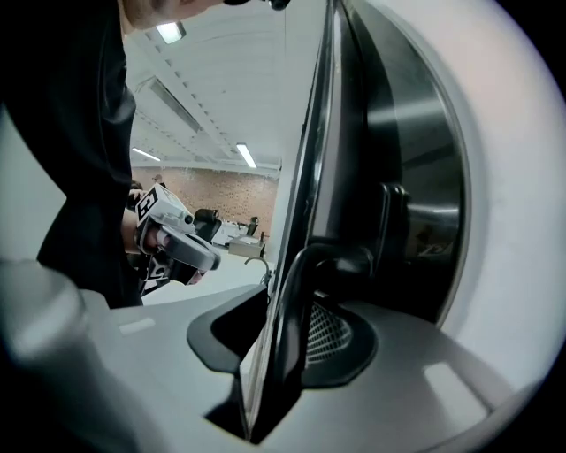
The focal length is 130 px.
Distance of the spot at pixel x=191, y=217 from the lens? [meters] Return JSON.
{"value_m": 0.241}
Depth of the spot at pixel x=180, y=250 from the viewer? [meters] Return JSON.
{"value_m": 0.158}
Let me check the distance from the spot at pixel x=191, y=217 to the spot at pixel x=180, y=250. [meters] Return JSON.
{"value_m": 0.106}
